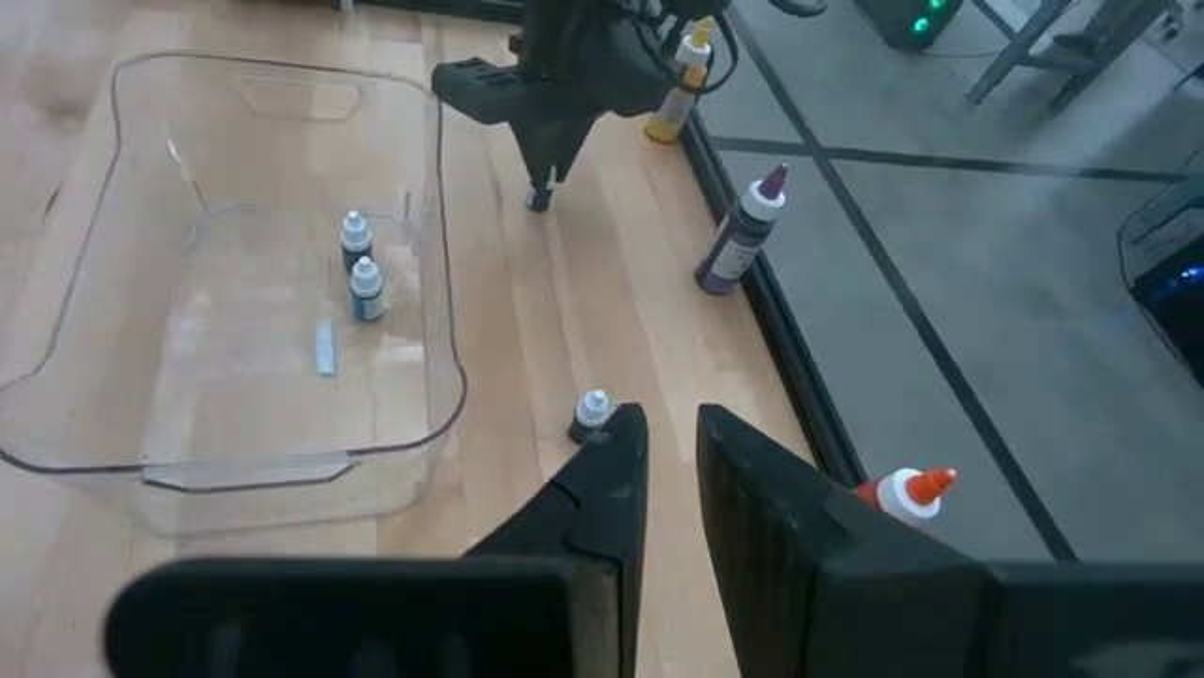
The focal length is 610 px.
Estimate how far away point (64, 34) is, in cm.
46.7
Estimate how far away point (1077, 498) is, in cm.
164.2
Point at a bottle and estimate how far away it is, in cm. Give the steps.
Location: (745, 226)
Endpoints: (708, 293), (782, 163)
Apparent span = sqrt((782 - 708)^2 + (293 - 163)^2) = 150 px
Actual span ≈ 11.7 cm
Depth = focal length * actual span / apparent span = 610 * 11.7 / 150 = 47.6 cm
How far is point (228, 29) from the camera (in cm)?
52.2
